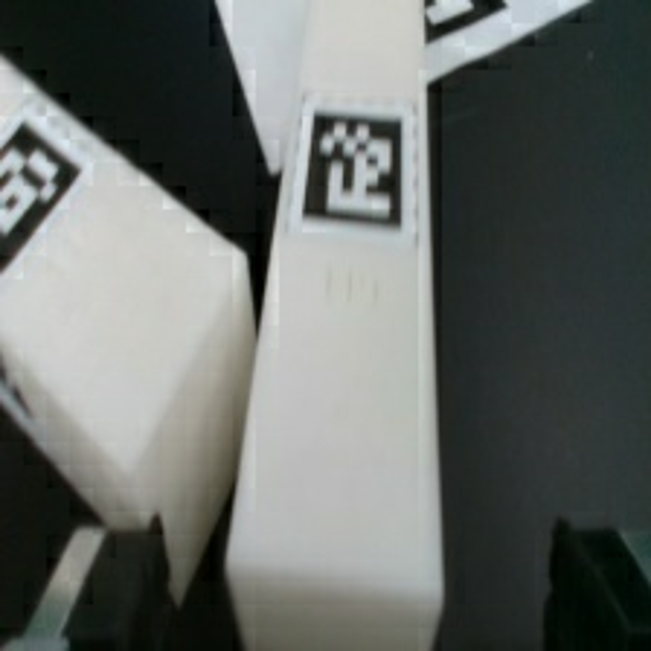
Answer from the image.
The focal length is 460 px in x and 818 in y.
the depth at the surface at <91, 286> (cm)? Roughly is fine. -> 9 cm.
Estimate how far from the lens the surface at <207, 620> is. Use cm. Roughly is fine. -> 9 cm.
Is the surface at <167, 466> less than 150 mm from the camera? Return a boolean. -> True
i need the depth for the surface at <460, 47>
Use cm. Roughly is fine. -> 16 cm.
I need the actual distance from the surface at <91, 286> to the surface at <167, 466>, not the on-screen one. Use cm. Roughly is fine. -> 3 cm.
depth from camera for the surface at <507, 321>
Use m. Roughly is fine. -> 0.12 m.
